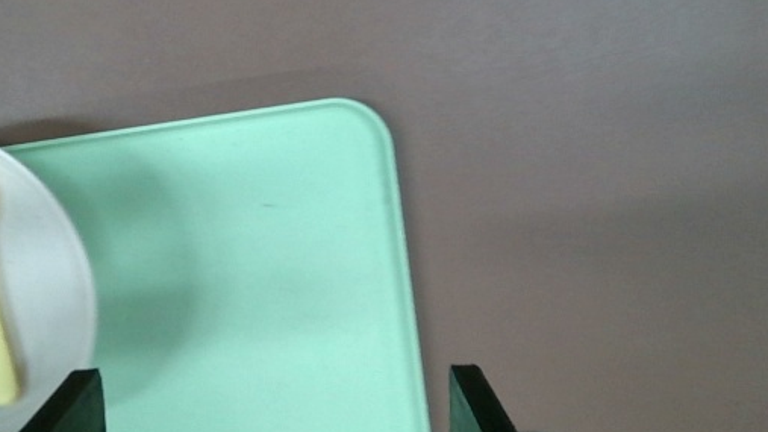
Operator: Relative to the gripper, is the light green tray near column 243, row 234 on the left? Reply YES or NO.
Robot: YES
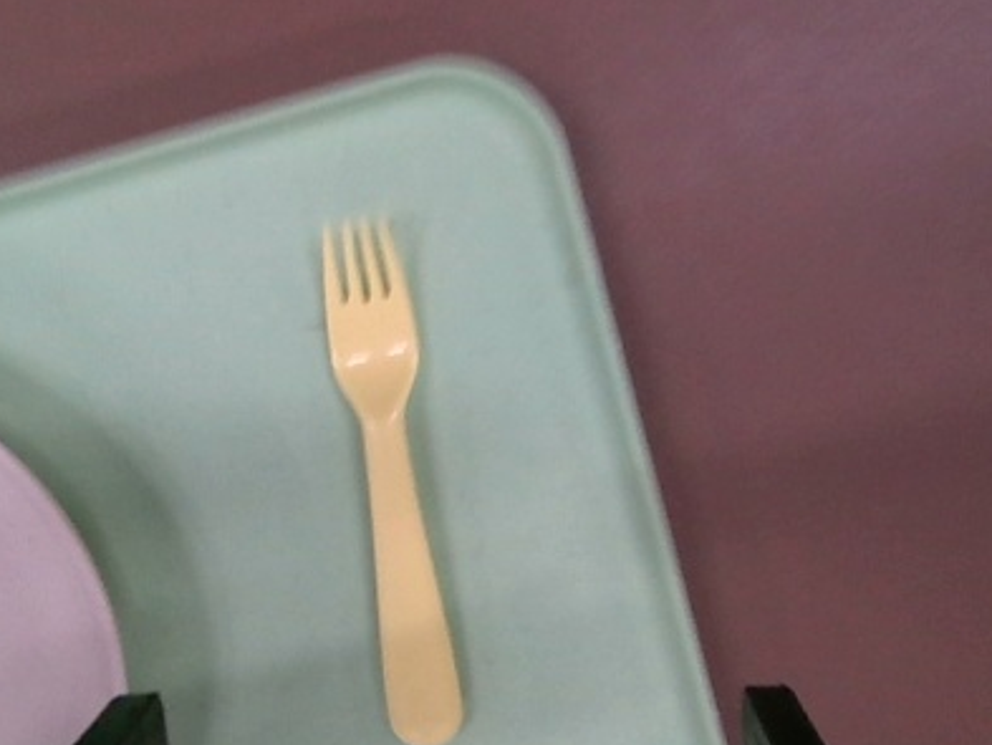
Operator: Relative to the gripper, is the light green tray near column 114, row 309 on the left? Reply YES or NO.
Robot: YES
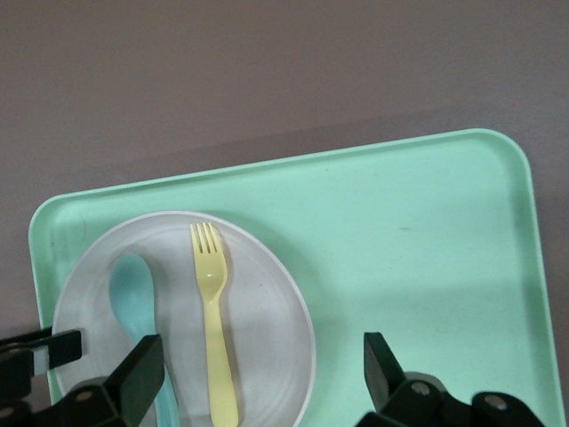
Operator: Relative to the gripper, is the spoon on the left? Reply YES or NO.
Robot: YES
